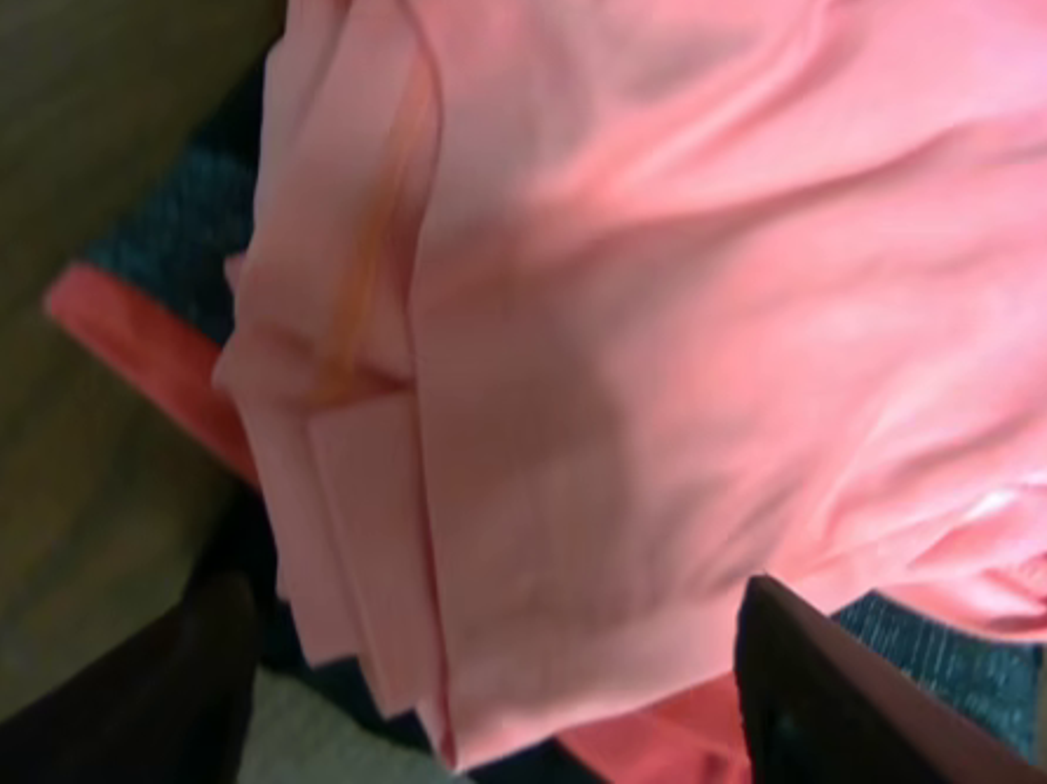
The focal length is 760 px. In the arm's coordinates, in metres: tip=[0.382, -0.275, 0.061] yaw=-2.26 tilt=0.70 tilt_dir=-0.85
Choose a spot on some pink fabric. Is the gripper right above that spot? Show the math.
Pink fabric: pixel (714, 278)
Where the gripper would land: (469, 620)
Error right in the picture ≈ 0.043 m
Error up in the picture ≈ 0.058 m
Picture right, in the arm's axes = (cos(yaw), sin(yaw)) = (cos(-2.26), sin(-2.26)) = (-0.636, -0.772)
Picture up, in the arm's axes = (-sin(yaw), cos(yaw)) = (0.772, -0.636)
Move = error right × picture right + error up × picture up = 0.043 × (-0.636, -0.772) + 0.058 × (0.772, -0.636) = (0.017, -0.070) m
Goal = tip + move = (0.382, -0.275) + (0.017, -0.070) = (0.399, -0.345) m
Length of the move = √(0.017² + (-0.070)²) = 0.072 m
Lined up (within 0.02 m)? 0.072 ≥ 0.02, so no
